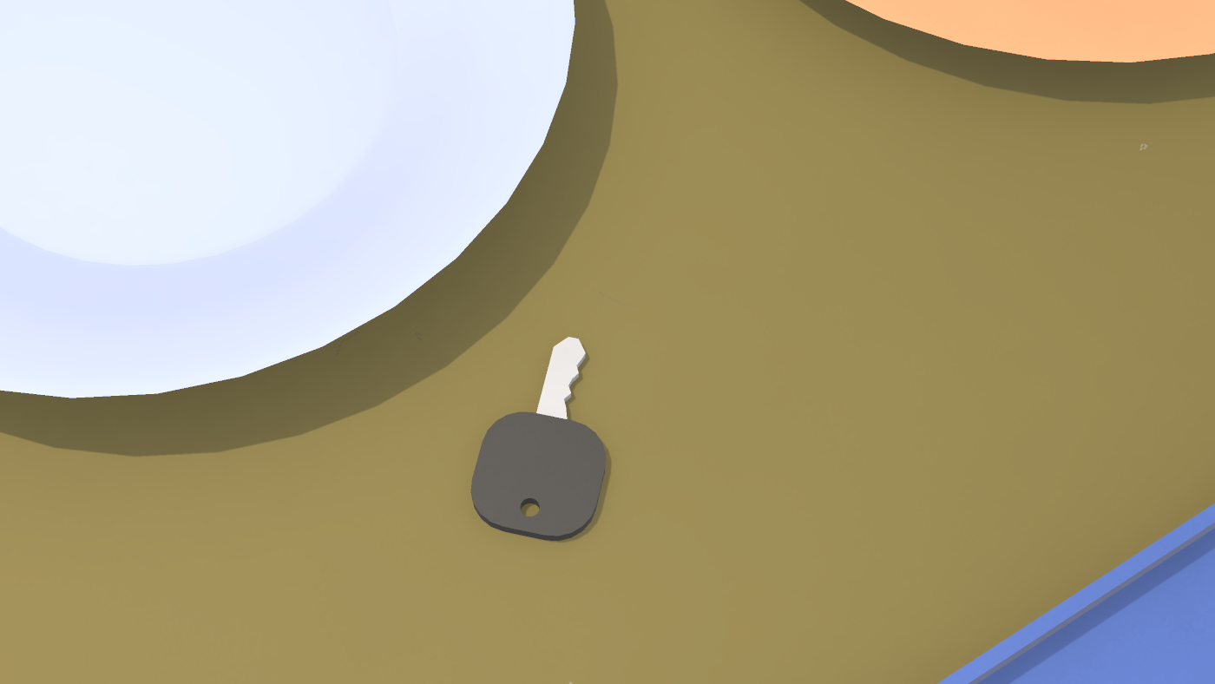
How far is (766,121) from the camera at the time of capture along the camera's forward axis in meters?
0.38

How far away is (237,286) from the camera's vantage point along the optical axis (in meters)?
0.35

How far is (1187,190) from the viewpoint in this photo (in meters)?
0.38

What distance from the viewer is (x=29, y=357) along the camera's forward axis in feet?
1.08

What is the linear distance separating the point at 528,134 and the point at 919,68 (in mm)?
100

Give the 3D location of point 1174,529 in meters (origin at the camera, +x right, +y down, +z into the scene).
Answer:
(0.111, 0.037, 0.325)

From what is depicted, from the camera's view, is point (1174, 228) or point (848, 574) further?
point (1174, 228)

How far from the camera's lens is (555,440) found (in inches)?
13.43

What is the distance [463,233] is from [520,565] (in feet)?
0.23

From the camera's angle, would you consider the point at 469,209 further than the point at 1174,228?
No

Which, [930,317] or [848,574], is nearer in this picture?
[848,574]

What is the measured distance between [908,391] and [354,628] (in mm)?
125

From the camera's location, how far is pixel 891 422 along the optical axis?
347 mm

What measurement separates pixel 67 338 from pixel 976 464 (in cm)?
18.8

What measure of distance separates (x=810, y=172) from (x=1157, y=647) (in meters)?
0.13

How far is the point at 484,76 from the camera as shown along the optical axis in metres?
0.37

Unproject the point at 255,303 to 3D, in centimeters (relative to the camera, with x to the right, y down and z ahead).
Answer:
(-7.3, -0.8, 34.3)

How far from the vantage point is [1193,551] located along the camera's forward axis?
33.2 cm

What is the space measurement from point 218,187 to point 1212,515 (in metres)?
0.22

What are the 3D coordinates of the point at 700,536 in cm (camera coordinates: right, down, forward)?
(1.9, 3.9, 33.5)

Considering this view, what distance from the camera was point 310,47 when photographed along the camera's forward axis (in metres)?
0.39
